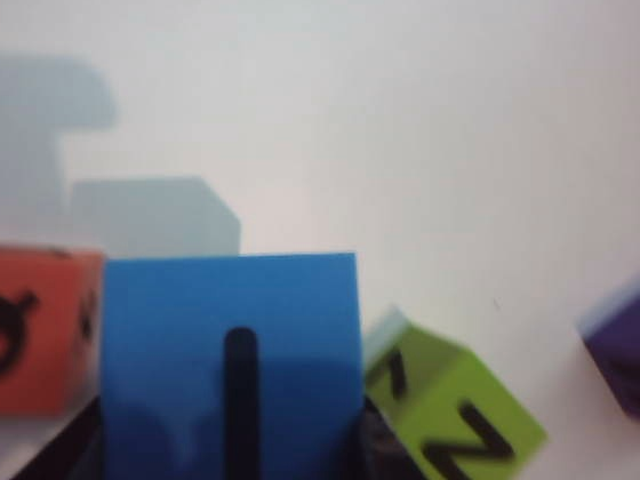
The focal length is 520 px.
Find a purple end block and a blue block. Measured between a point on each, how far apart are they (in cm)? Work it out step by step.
Purple end block: pixel (613, 337), depth ≈ 24.8 cm
Blue block: pixel (178, 412), depth ≈ 9.7 cm
Gap in the image plane ≈ 17.8 cm
Depth gap = 24.8 - 9.7 = 15.1 cm
Total distance = sqrt(gap in the image plane^2 + depth gap^2) = sqrt(17.8^2 + 15.1^2) = 23.3 cm
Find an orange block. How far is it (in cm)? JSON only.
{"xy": [4, 317], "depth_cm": 15.9}
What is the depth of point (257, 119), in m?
0.229
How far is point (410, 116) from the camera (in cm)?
24.4
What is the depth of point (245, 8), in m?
0.229
